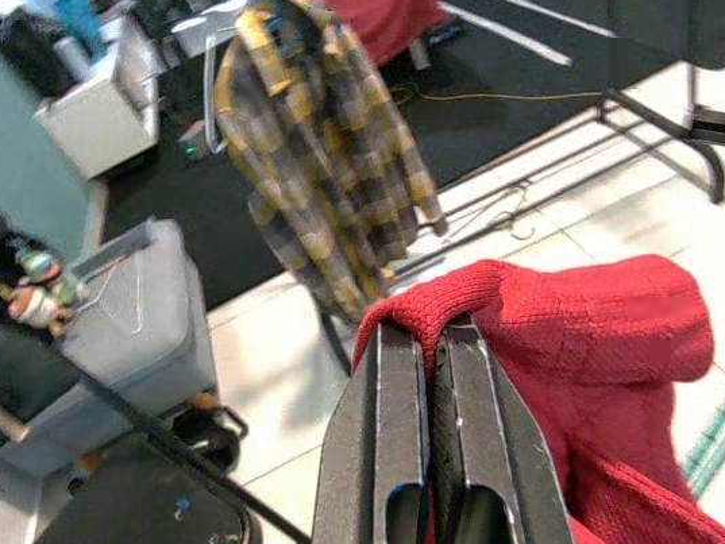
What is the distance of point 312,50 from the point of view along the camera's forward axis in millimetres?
1123

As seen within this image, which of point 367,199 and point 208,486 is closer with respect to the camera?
point 208,486

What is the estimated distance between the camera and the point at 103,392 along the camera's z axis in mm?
861

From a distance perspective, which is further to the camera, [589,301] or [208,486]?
[208,486]

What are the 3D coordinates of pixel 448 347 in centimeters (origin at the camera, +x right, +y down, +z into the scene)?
(1.4, 1.2, 8.6)

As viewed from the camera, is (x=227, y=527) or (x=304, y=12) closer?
(x=227, y=527)

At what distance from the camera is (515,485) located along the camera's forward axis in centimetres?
7.0

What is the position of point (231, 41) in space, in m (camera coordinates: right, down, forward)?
(-0.236, -0.417, 0.964)

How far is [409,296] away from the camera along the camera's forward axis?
0.093 m

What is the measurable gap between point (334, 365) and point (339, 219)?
390 millimetres

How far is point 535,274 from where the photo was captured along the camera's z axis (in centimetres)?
12.1

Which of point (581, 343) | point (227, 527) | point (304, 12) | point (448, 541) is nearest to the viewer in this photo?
point (448, 541)

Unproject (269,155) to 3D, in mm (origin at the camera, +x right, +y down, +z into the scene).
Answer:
(-173, -216, 1003)

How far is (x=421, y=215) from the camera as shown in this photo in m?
1.523

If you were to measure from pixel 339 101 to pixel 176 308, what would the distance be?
0.583 metres

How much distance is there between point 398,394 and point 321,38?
44.86 inches

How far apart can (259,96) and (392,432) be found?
3.256 ft

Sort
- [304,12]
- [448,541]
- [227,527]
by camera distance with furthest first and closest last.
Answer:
[304,12], [227,527], [448,541]

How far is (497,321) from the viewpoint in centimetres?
10.7

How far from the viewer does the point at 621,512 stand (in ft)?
0.383

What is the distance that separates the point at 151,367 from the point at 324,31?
0.781m

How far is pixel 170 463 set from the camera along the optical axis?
2.907 feet

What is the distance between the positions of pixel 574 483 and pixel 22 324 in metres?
1.292
